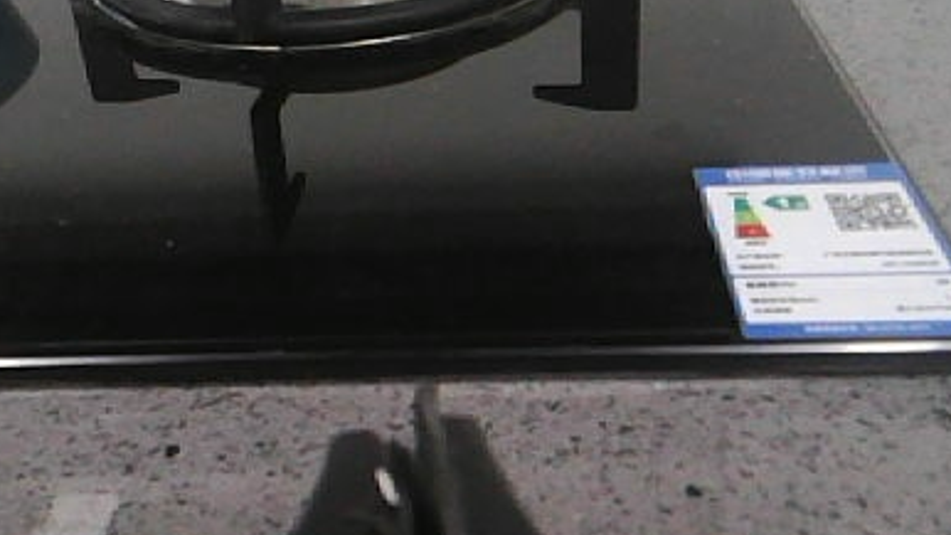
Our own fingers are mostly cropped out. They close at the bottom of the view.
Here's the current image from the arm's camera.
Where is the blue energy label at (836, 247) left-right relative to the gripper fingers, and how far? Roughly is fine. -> About 9 cm right, I think.
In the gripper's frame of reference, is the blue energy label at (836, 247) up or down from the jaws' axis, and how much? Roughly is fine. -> You'd move 3 cm down.
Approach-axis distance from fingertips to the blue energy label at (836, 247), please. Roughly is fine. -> Roughly 14 cm.
